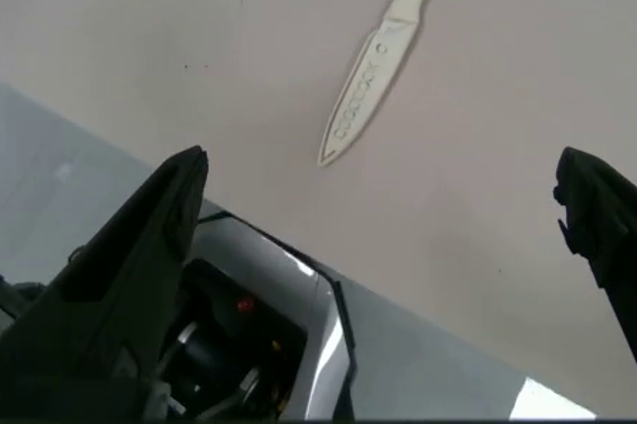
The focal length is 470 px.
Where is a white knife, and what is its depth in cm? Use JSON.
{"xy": [389, 40], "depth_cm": 30.2}
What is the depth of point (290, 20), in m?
0.314
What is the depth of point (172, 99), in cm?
31.4
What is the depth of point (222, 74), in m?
0.313
